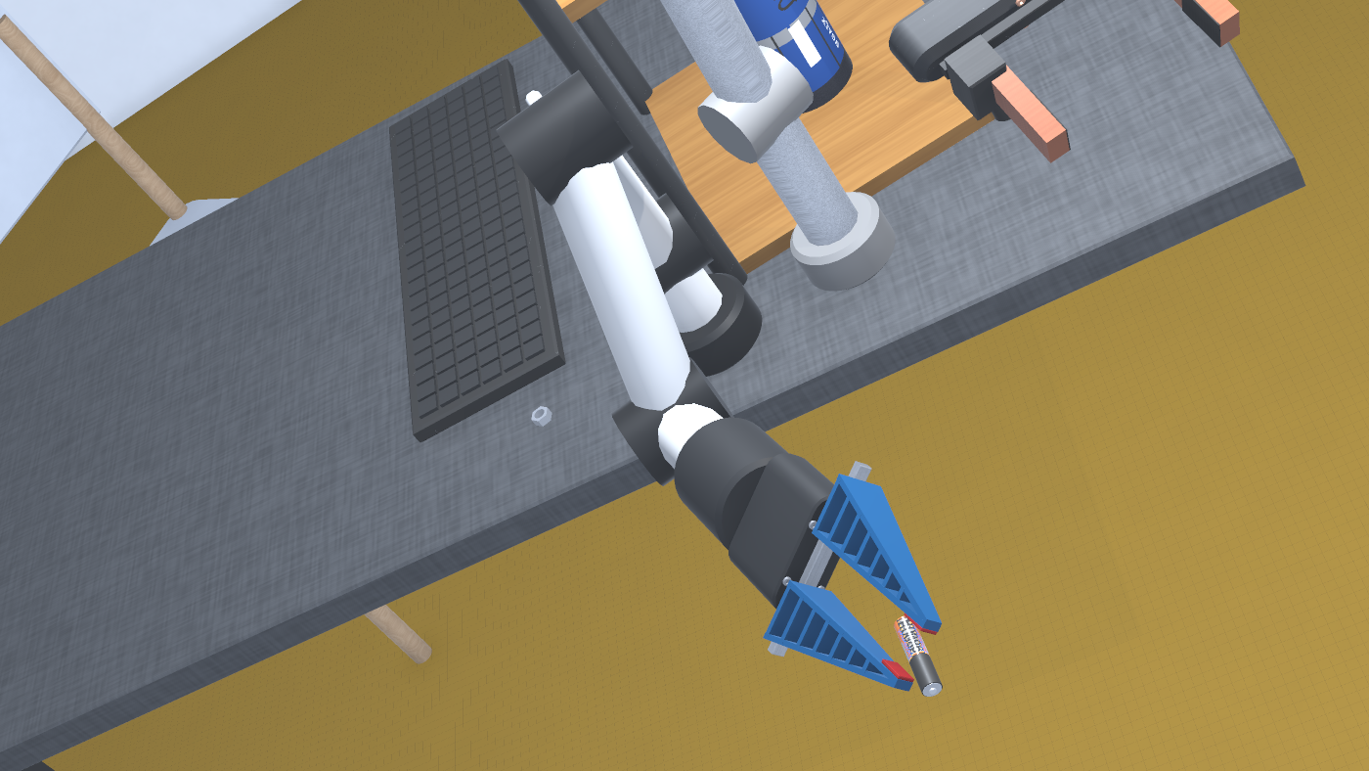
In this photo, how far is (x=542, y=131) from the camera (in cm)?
109.7

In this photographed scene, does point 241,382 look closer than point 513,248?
No

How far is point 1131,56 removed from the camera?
4.319 ft

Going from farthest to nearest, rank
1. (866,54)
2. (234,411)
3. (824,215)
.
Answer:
(234,411)
(866,54)
(824,215)

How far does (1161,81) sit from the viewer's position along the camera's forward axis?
128.4cm

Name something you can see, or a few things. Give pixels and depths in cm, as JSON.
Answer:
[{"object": "keyboard", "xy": [469, 256], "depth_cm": 153.8}]

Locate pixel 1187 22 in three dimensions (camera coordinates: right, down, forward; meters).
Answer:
(0.348, -0.252, 1.310)

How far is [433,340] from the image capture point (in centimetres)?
148.7

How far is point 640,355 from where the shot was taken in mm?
1144

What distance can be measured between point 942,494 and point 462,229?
858 mm

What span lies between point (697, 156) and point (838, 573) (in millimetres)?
873

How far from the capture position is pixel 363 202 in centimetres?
171.7

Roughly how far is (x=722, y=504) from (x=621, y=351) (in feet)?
0.469

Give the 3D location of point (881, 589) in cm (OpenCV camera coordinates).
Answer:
(9.8, 10.2, 94.2)

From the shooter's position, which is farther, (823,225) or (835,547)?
(823,225)

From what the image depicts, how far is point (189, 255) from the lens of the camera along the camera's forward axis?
1817 mm

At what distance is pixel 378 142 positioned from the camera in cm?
177.5

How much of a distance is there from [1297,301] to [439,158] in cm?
104.0
